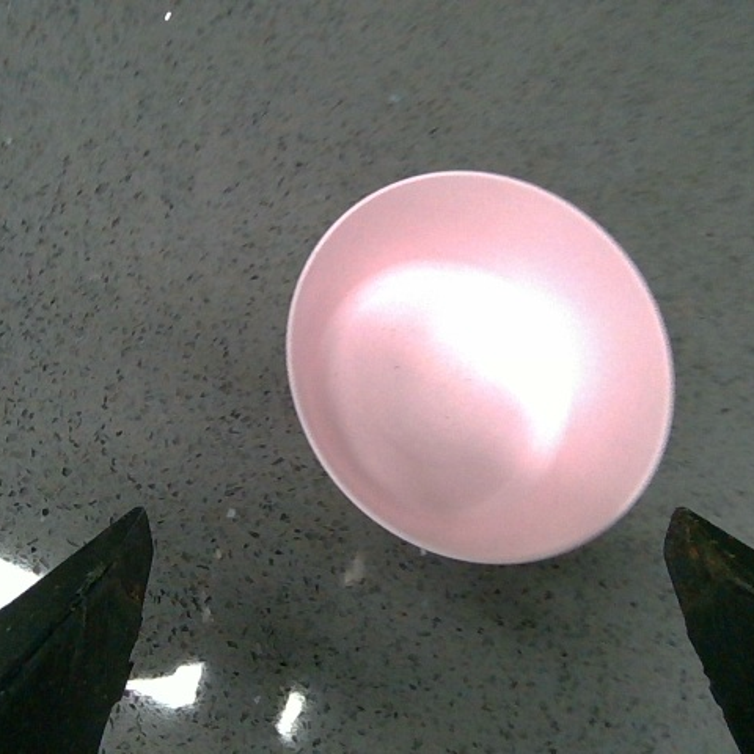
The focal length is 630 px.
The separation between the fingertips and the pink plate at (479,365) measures 5 inches.
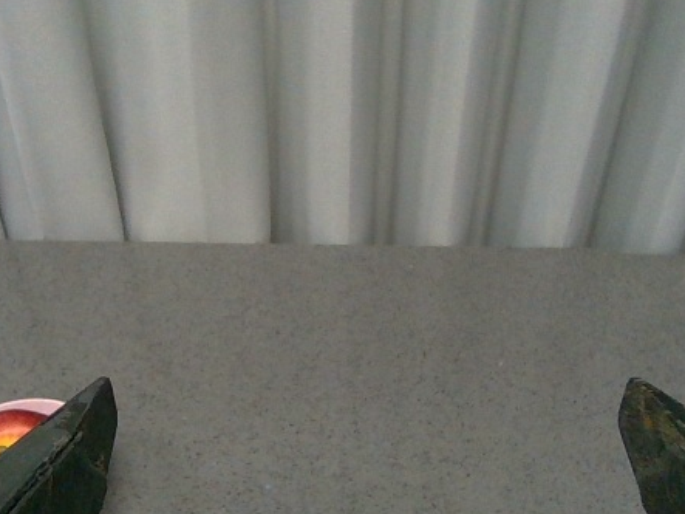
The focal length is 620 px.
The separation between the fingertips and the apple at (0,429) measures 14 inches.
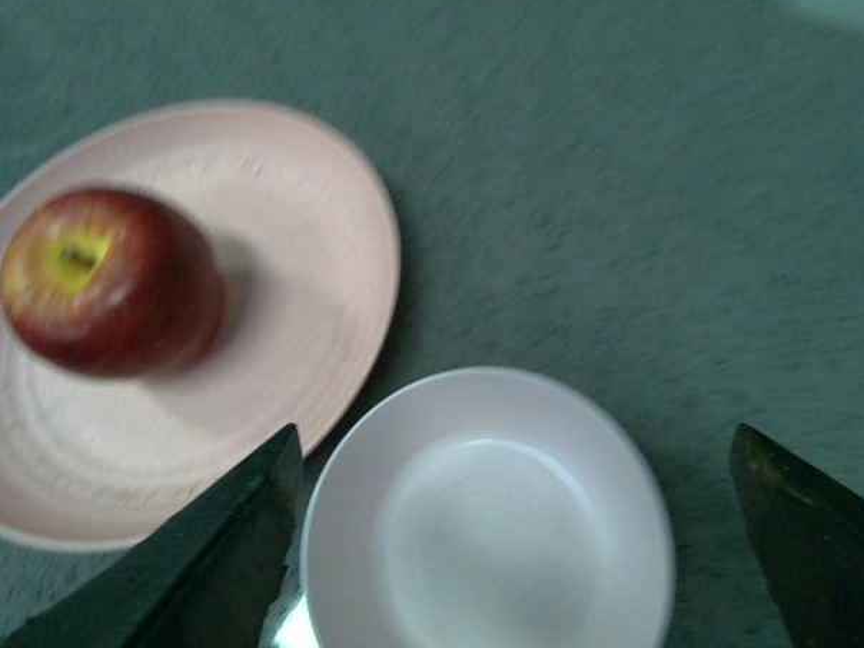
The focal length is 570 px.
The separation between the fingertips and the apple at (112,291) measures 7 inches.
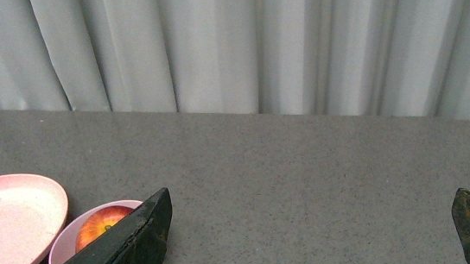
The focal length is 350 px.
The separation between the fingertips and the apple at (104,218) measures 14 inches.
